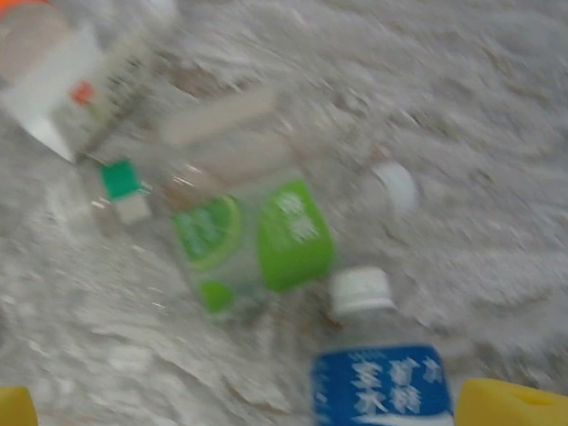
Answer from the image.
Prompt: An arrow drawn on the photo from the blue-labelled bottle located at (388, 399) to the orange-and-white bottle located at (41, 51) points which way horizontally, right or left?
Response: left

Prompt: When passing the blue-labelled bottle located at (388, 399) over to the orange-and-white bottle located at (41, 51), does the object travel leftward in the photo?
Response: yes

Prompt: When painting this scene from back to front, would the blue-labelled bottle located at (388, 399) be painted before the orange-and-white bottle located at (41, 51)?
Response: no

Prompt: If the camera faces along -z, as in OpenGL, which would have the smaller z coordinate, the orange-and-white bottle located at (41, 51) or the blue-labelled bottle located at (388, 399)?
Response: the orange-and-white bottle

